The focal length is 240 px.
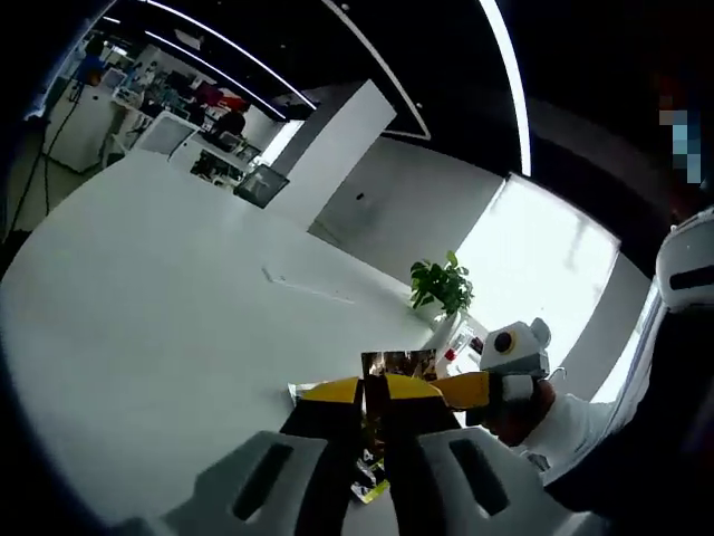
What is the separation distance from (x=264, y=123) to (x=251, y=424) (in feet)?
20.792

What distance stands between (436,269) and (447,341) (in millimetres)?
901

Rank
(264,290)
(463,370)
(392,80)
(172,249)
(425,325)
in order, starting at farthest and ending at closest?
(392,80) > (425,325) > (463,370) > (264,290) > (172,249)

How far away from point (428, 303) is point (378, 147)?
3430mm

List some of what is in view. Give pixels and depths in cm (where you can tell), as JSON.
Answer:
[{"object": "white bench", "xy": [145, 324]}, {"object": "potted plant", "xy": [440, 284], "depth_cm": 108.4}]

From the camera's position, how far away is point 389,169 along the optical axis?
11.202ft

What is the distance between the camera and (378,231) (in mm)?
3184

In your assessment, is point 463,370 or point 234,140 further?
point 234,140

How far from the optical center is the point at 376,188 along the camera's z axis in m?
3.427

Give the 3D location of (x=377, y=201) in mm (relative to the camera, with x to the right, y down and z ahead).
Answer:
(235, -972, 3342)

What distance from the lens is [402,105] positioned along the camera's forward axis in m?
2.767

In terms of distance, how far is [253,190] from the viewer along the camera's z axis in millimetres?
1960

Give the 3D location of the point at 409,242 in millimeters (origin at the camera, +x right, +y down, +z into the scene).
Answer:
(610, -319, 2910)

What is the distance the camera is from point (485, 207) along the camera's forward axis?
253.5 centimetres

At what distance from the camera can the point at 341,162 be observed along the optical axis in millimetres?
2798

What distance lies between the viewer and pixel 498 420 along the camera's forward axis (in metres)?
0.136

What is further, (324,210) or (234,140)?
(324,210)

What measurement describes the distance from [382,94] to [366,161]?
4.268 feet
